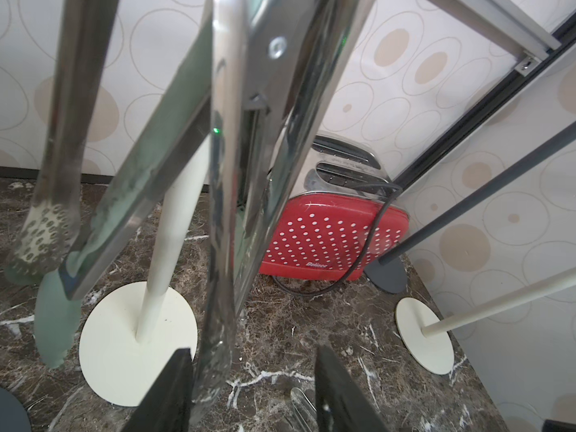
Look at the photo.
Judging from the image, how far is the spot at pixel (25, 345) from the spot at pixel (336, 348)?
Options: 16.9 inches | 30.3 inches

16.9 inches

Let me know the depth of the spot at pixel (496, 350).
Options: 25.8 inches | 12.3 inches

25.8 inches

So how far away from us is the spot at pixel (528, 381) in this picture?
Options: 39.0 inches | 9.3 inches | 15.0 inches | 24.2 inches

24.2 inches

At what distance from the camera does the spot at pixel (336, 348) appear?
Options: 18.7 inches | 6.6 inches | 11.1 inches | 3.9 inches

18.7 inches

